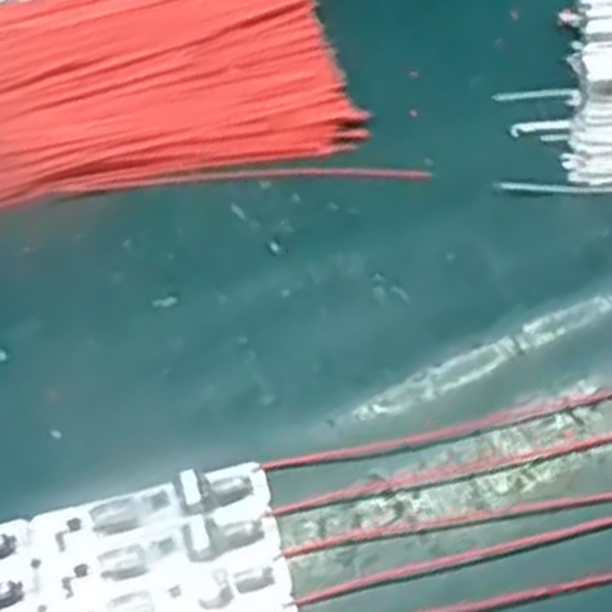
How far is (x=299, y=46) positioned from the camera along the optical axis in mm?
405

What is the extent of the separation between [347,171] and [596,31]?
0.107 metres

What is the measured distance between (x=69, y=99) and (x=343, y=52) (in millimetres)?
104

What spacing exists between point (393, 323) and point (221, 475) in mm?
79

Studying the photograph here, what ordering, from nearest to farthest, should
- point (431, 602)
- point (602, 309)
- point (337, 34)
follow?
point (431, 602) < point (602, 309) < point (337, 34)

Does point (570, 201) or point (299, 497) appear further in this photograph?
point (570, 201)

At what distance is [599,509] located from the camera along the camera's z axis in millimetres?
330

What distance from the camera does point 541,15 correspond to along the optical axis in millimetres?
415

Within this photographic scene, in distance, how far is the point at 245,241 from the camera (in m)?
0.379

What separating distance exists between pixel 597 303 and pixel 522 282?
0.088 ft

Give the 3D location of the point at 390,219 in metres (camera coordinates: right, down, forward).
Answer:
(0.030, -0.031, 0.381)

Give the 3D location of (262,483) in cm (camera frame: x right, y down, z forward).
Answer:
(-1.4, 5.7, 34.0)

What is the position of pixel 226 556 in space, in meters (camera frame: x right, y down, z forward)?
(-0.025, 0.078, 0.329)

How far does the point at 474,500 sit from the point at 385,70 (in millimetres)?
169

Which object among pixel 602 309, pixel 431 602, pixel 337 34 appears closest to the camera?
pixel 431 602

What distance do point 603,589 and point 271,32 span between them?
23.4cm

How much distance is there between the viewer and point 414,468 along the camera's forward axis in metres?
0.342

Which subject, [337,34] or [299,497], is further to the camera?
[337,34]

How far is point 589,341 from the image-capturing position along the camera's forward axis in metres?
0.358

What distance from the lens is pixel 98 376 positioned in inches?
14.18

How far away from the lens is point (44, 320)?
37.0cm

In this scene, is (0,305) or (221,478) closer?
(221,478)

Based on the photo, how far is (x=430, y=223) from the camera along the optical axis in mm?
379
